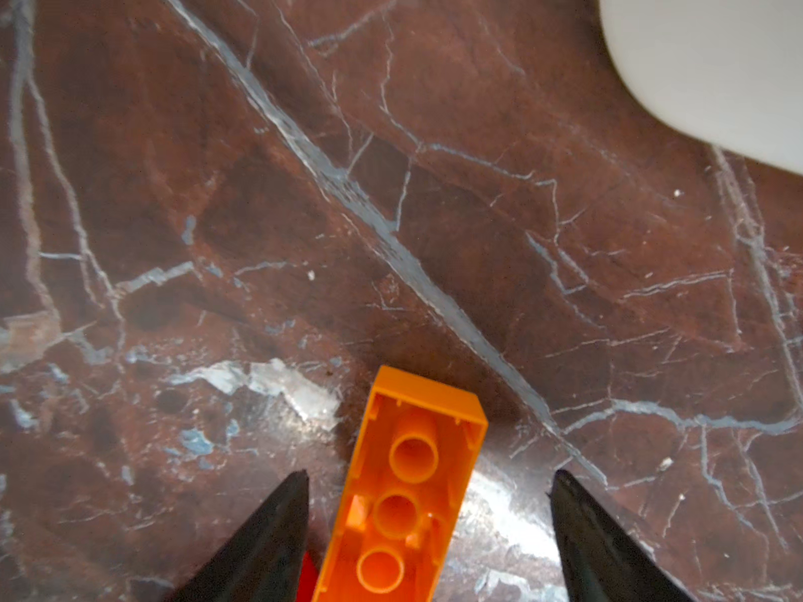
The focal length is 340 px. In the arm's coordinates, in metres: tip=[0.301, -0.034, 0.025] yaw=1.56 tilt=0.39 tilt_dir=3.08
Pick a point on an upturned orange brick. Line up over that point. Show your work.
Upturned orange brick: pixel (406, 500)
Where the gripper would land: (425, 495)
Gap right in the picture ≈ -0.006 m
Gap up in the picture ≈ -0.002 m
Picture right, in the arm's axes = (cos(yaw), sin(yaw)) = (cos(1.56), sin(1.56)) = (0.011, 1.000)
Picture up, in the arm's axes = (-sin(yaw), cos(yaw)) = (-1.000, 0.011)
Move = gap right × picture right + gap up × picture up = -0.006 × (0.011, 1.000) + (-0.002) × (-1.000, 0.011) = (0.002, -0.006) m
New position = tip + move = (0.301, -0.034) + (0.002, -0.006) = (0.303, -0.040) m
Distance to move = √(0.002² + (-0.006)²) = 0.006 m
Lined up before moving (within 0.02 m)? 0.006 < 0.02, so yes
